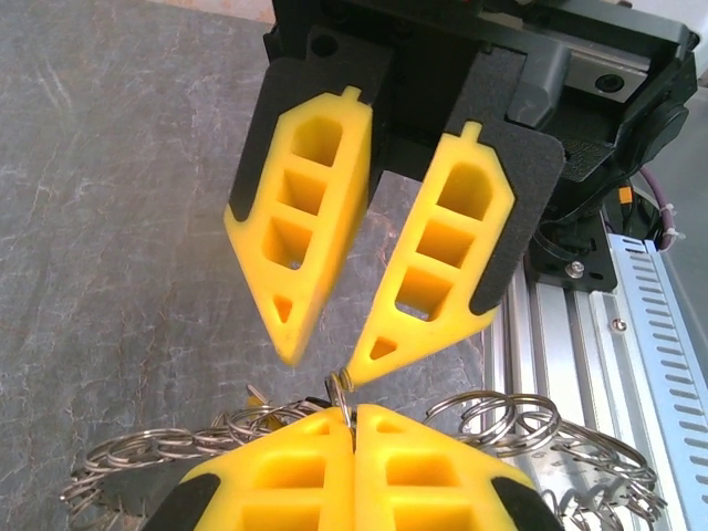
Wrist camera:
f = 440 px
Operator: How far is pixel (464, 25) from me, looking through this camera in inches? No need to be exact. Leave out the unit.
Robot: 4
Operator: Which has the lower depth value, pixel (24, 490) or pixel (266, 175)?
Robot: pixel (266, 175)
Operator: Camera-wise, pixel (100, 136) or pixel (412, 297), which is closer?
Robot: pixel (412, 297)
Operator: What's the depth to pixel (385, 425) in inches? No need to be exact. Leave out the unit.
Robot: 3
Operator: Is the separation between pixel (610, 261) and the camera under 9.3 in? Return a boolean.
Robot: False
